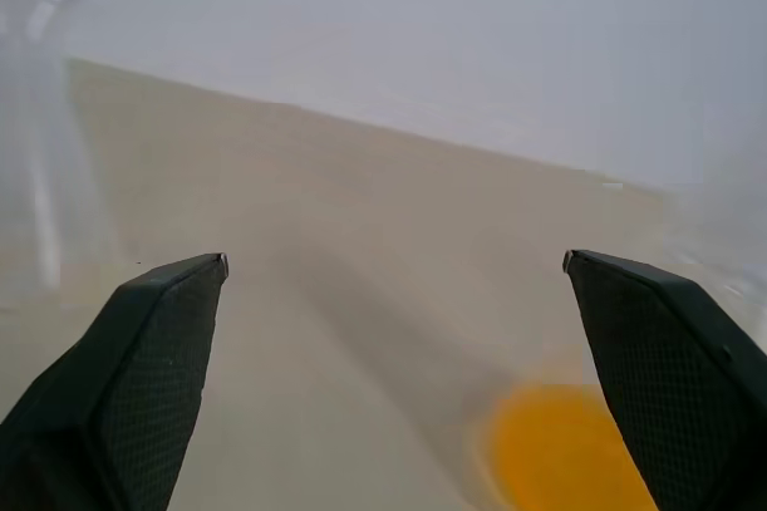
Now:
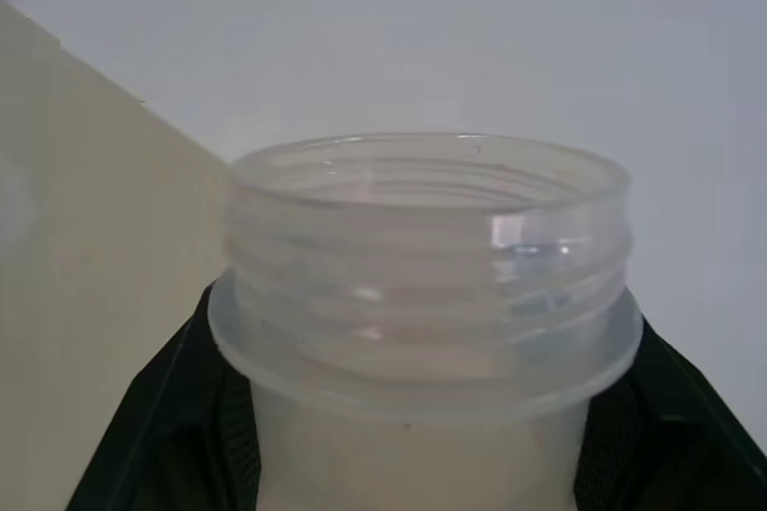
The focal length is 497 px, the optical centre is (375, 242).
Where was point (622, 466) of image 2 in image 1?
on the gripper
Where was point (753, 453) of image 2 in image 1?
on the gripper
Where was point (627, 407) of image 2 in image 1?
on the gripper
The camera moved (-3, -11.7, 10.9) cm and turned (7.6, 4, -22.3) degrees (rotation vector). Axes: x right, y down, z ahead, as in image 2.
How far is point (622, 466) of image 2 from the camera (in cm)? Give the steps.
Match in image 1: it moves with the camera, so can't triangulate
Depth by eye ≈ 6.4 cm
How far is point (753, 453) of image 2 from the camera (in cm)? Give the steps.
Match in image 1: it moves with the camera, so can't triangulate
Depth by eye ≈ 5.9 cm
